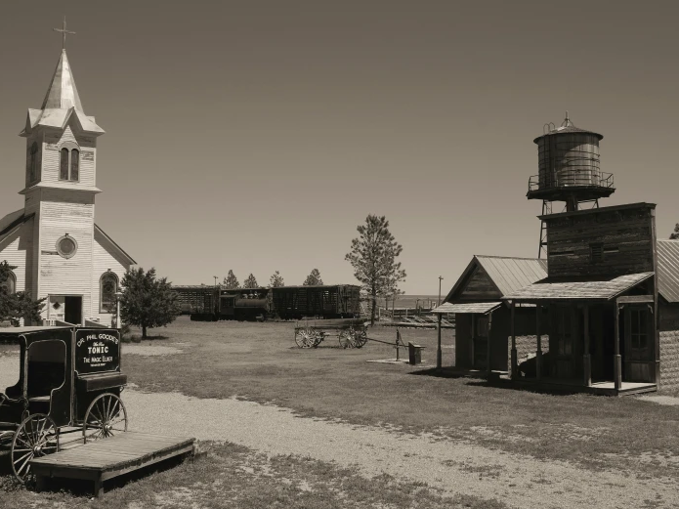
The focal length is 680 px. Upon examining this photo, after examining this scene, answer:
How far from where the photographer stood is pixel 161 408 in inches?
646

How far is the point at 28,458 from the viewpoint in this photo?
9926 mm

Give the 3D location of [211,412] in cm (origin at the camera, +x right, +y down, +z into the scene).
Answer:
(-302, 373, 1597)

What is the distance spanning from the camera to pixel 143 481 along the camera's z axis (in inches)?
384

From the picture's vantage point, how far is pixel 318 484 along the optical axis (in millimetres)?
9687

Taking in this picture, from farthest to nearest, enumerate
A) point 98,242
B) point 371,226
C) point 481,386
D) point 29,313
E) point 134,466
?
point 371,226 > point 98,242 > point 29,313 > point 481,386 > point 134,466

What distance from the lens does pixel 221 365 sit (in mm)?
26543

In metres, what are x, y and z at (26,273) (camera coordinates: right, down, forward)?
(-18.27, 1.09, 39.61)

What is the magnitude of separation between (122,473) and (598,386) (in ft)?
47.9

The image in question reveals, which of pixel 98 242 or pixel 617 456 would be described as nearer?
pixel 617 456

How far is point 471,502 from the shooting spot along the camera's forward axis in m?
8.80

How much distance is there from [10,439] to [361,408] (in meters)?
8.35

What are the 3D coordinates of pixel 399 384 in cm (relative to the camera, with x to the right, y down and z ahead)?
(184, 402, 2095)

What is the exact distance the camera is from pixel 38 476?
925 centimetres

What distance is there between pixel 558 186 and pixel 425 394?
46.4 feet

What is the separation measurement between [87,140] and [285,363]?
21750 mm

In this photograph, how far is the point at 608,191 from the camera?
28962 millimetres

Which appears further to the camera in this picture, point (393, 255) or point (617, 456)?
point (393, 255)

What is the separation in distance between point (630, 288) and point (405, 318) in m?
43.7

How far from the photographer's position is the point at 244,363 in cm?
2728

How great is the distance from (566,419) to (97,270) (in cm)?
3368

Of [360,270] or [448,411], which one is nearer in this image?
[448,411]

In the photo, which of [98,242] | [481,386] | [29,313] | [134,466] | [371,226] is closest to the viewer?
[134,466]
